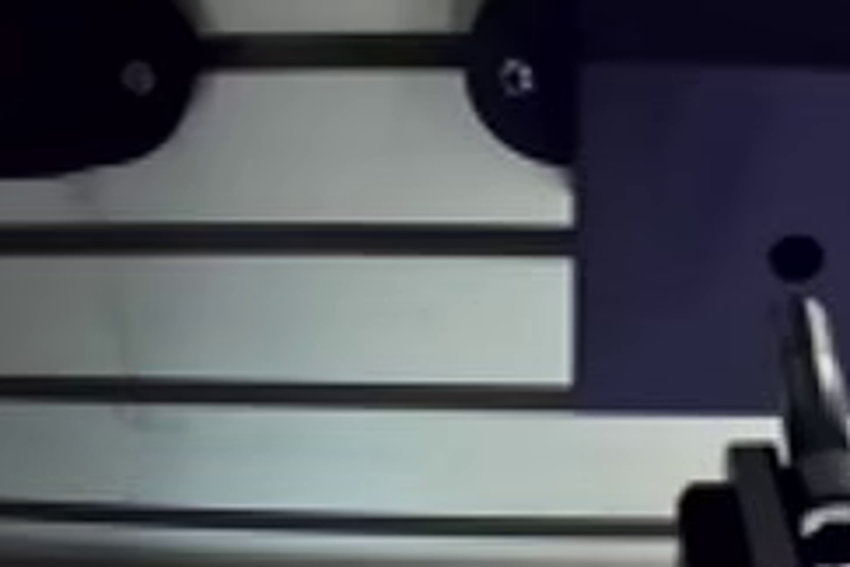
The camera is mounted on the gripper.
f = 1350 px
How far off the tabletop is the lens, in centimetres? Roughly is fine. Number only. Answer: 25
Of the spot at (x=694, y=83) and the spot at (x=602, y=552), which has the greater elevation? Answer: spot at (x=694, y=83)
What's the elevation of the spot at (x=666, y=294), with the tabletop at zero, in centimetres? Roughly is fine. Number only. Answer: 7
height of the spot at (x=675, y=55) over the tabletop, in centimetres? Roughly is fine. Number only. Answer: 7
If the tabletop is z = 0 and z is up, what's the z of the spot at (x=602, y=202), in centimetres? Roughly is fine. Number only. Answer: 7
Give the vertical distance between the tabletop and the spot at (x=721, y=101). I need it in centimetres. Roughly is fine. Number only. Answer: 7
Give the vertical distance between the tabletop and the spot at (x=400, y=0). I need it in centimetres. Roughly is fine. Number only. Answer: 0
